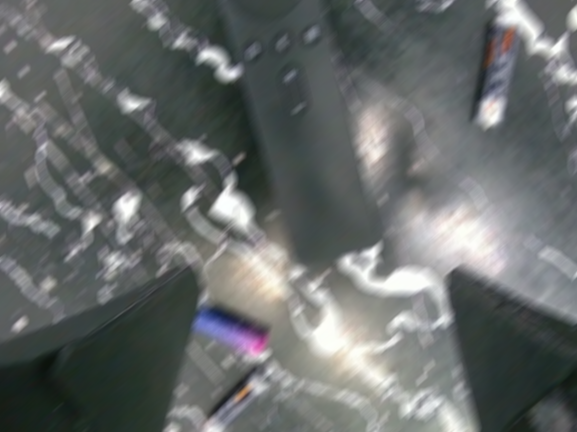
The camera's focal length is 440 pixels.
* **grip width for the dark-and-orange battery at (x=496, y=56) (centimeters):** 1
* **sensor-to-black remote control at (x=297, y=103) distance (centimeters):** 17
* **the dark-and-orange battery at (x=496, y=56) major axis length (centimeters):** 4
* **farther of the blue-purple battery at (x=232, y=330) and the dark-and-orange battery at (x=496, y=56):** blue-purple battery
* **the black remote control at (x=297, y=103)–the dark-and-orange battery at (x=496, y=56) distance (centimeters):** 8
